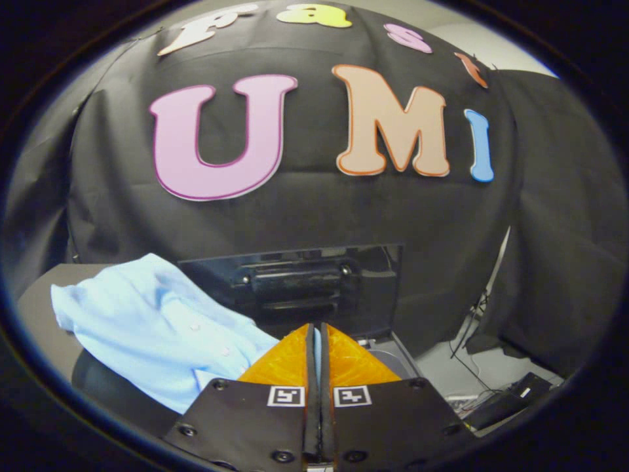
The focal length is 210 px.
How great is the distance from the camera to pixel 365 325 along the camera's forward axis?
367mm

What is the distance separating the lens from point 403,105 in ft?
1.220

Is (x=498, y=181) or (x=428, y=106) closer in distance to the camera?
(x=428, y=106)

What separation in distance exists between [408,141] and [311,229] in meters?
0.317

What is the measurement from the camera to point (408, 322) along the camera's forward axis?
62.8 cm

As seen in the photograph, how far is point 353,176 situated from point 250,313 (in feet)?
1.171

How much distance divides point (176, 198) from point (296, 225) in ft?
0.850

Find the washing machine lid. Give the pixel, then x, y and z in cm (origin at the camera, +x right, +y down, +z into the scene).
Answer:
(292, 285), at (-3.3, 8.4, 31.0)

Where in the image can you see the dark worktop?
(40, 305)

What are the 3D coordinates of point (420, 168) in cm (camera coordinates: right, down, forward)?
(25.1, -18.9, 44.5)

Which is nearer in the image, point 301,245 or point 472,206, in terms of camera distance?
point 301,245

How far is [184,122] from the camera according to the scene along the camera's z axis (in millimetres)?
310

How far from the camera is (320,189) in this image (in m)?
0.421

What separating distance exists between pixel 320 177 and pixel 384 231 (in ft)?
0.681

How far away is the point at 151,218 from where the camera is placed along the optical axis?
1.167ft

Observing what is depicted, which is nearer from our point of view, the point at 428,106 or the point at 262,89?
the point at 262,89

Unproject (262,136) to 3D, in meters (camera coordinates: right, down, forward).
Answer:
(-0.099, -0.214, 0.355)

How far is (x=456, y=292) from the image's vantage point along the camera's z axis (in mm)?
644

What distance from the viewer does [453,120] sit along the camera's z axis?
42.5 cm

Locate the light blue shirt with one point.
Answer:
[161,324]
